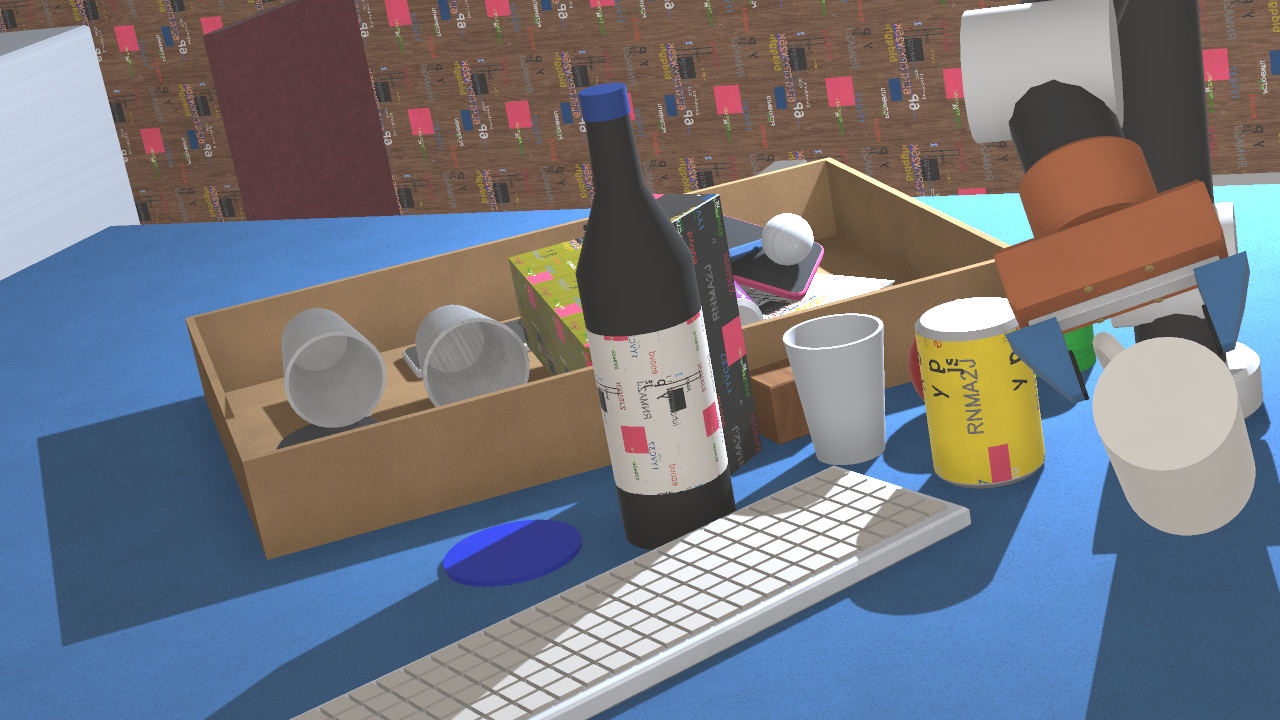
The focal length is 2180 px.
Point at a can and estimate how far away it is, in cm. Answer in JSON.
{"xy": [978, 395], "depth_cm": 140.7}
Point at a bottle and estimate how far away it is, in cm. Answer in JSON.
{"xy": [647, 342], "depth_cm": 137.9}
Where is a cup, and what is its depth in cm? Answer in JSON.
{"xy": [330, 369], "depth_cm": 171.7}
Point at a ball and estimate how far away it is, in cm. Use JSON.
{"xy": [787, 239], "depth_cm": 177.4}
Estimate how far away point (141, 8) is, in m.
5.893
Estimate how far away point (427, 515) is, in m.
1.556
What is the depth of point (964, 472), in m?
1.430
